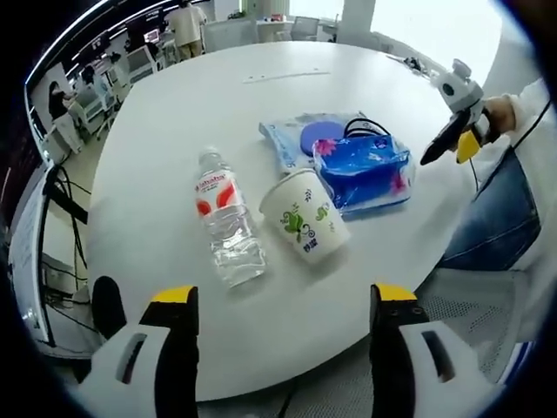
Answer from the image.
Looking through the camera, the point at column 280, row 226 is about 7 in away.
The depth at the point at column 245, row 282 is 7 in.
Measured in 3D, the distance from the point at column 393, row 322 to the point at column 146, row 91 is 34 in.
